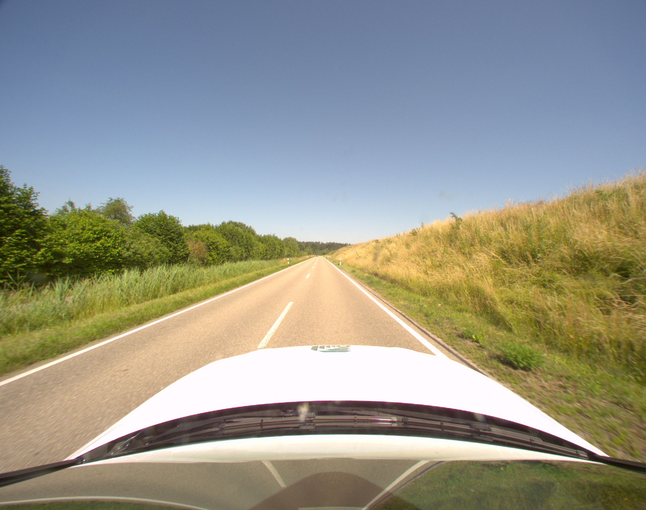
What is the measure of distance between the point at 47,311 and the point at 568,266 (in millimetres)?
13256

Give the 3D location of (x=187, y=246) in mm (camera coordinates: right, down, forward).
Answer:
(-12540, -623, 21583)

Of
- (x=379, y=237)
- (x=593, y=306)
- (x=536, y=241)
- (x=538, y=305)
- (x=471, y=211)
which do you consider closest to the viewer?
(x=593, y=306)

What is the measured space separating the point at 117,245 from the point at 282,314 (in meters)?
13.8

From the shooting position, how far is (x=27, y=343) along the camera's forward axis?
13.1ft

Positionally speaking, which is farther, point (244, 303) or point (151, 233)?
point (151, 233)

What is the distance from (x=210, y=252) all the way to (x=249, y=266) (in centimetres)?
857

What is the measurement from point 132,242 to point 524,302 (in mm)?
19966

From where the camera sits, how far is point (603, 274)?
559cm

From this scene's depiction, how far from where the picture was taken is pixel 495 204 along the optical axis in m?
16.4

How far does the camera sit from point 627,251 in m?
5.69

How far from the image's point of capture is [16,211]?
32.2 feet

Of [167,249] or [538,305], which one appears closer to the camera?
[538,305]

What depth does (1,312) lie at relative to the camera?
16.0 ft

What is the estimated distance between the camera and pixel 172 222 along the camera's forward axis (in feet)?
65.5

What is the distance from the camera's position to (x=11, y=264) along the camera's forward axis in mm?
9634

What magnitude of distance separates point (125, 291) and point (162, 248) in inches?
468

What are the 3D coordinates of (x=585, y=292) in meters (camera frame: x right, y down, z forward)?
(5.31, 0.80, 4.97)

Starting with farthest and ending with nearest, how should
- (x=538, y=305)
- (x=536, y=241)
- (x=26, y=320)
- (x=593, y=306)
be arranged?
(x=536, y=241) → (x=26, y=320) → (x=538, y=305) → (x=593, y=306)

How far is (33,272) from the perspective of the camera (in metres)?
10.4

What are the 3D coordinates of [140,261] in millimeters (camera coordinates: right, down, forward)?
(-12354, 507, 15994)

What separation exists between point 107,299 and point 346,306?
7.01 meters

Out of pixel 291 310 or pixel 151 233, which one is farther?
pixel 151 233
